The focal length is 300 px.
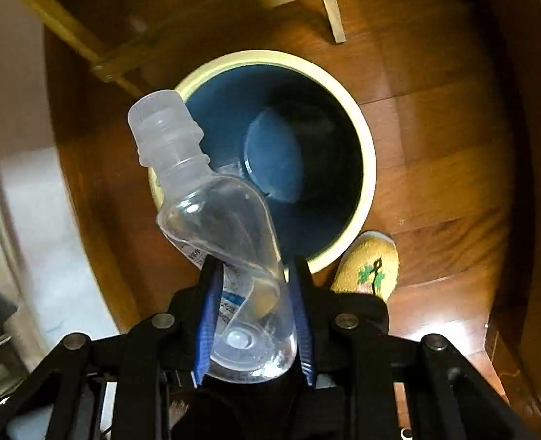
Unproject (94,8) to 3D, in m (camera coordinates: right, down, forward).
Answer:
(-0.483, -0.559, 0.558)

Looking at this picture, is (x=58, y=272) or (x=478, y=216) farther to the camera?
(x=58, y=272)

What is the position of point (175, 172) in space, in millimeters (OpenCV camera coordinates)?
(-38, -19, 115)

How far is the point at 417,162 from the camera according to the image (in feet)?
1.601

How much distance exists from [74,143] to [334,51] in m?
0.658

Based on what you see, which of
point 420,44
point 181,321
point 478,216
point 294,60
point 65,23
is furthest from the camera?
point 478,216

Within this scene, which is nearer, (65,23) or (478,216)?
(65,23)

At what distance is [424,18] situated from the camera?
40.0 centimetres

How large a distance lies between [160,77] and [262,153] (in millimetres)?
284

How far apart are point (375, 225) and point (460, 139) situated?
9.02 inches

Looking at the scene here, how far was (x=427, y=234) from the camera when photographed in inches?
20.49

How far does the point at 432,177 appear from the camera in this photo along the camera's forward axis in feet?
1.602

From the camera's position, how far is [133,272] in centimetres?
73.4

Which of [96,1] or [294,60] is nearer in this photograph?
[294,60]

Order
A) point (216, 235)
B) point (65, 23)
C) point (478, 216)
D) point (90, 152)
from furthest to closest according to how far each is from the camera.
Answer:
point (90, 152) → point (478, 216) → point (65, 23) → point (216, 235)

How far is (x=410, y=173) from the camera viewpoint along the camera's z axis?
19.58 inches

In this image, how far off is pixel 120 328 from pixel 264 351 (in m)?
0.755

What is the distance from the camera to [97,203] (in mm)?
695

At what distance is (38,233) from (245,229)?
645mm

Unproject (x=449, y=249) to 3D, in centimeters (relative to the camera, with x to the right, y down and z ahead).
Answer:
(35.2, 6.9, 51.8)

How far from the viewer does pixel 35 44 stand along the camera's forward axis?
19.45 inches

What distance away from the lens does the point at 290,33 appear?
0.473m

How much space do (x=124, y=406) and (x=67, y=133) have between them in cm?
79.2
